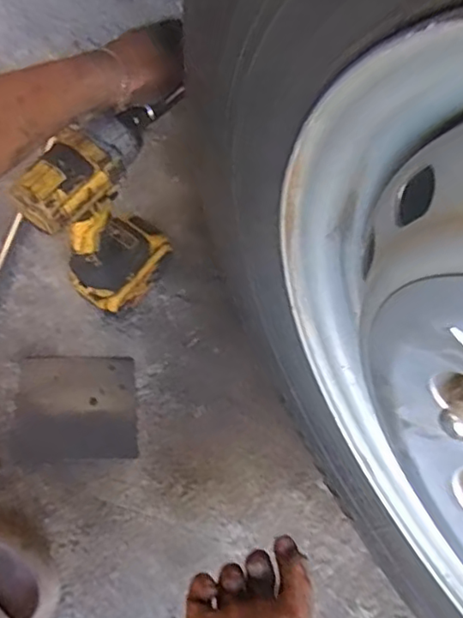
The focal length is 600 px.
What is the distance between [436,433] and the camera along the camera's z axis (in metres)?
0.329

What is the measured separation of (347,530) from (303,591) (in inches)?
8.86

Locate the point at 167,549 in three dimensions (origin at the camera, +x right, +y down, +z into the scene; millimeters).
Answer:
(-67, 249, 631)

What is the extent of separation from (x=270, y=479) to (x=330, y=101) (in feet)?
1.589

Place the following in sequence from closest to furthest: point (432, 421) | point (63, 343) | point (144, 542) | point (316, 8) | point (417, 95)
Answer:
point (316, 8)
point (417, 95)
point (432, 421)
point (144, 542)
point (63, 343)

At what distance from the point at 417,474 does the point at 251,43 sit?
25.7 cm

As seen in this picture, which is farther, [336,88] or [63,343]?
[63,343]

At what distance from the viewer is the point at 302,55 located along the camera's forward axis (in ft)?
0.790

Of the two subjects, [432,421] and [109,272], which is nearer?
[432,421]

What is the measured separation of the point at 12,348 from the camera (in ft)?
2.292

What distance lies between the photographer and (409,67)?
0.218 m

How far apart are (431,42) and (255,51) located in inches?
3.46

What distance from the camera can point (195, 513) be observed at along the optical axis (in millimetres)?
644

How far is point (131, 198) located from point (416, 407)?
1.734 feet

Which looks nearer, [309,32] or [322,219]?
[309,32]

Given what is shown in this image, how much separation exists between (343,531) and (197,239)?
0.371m

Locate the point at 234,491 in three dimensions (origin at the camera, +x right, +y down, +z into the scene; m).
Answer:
(0.003, 0.196, 0.653)

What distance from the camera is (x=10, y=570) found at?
1.890ft

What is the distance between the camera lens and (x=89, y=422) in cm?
66.8

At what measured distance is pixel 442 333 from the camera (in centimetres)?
25.8

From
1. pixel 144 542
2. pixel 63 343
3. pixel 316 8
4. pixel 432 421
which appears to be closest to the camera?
pixel 316 8

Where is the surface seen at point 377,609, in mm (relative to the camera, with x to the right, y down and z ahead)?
(145, 298, 615)

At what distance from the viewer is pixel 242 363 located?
0.687 m
